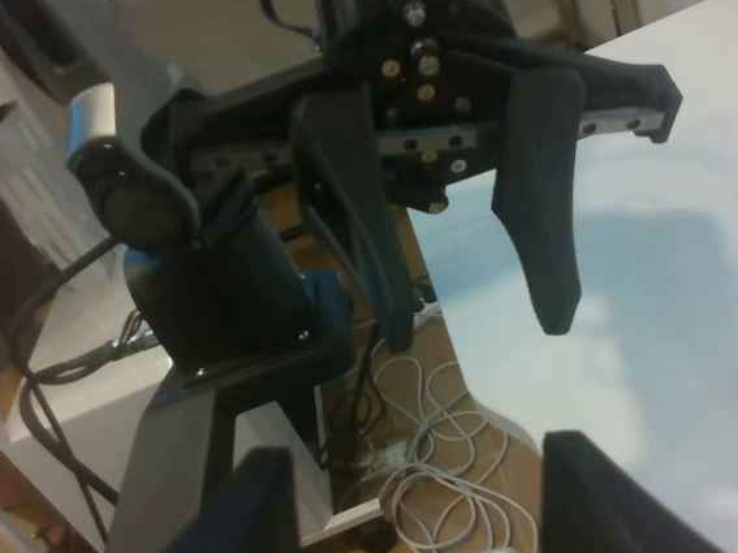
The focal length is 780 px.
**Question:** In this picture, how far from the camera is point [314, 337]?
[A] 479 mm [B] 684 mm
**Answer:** A

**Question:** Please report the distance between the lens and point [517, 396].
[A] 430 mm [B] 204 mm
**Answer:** A

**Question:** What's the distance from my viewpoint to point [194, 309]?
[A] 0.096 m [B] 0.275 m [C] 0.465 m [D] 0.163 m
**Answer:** C

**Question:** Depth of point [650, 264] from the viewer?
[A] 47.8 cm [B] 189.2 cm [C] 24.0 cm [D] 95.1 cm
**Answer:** A

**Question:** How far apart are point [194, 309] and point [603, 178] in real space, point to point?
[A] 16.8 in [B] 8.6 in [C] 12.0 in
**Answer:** C

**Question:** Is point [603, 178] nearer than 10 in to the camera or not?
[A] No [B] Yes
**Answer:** A

